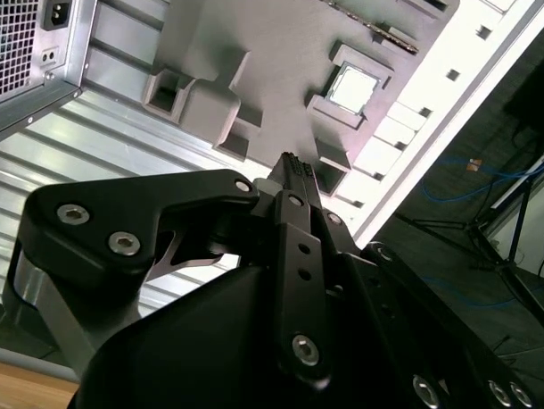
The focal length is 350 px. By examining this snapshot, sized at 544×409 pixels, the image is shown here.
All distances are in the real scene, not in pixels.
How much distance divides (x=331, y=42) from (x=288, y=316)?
0.293 meters

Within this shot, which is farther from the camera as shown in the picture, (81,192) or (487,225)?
(487,225)

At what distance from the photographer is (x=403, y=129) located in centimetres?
35.8

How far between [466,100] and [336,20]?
0.151 metres

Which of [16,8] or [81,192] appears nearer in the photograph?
[81,192]

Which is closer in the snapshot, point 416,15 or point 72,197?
point 72,197

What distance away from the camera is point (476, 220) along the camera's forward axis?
130.4 centimetres

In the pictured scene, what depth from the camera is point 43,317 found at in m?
0.077

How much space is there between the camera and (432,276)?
1.607 m

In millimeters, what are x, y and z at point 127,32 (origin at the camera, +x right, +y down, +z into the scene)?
(-131, -155, 312)

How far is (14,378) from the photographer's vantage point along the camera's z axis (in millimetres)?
866

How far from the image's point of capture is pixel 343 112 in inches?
13.13

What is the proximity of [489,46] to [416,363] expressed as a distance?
34.1 cm

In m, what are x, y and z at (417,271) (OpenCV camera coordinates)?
(0.654, 0.298, 1.593)

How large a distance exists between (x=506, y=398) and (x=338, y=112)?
0.940 feet

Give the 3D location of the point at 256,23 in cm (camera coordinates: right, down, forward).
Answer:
(-1.4, -15.6, 30.1)

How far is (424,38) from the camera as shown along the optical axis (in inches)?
12.04

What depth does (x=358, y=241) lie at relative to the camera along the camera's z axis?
0.434 meters

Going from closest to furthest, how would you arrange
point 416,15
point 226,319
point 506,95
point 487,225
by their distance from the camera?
1. point 226,319
2. point 416,15
3. point 506,95
4. point 487,225

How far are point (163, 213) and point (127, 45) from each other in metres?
0.292

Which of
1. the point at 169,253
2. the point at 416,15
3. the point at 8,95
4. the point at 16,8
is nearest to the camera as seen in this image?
the point at 169,253

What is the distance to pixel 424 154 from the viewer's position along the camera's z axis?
0.375 meters

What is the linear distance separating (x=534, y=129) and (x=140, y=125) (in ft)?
4.104
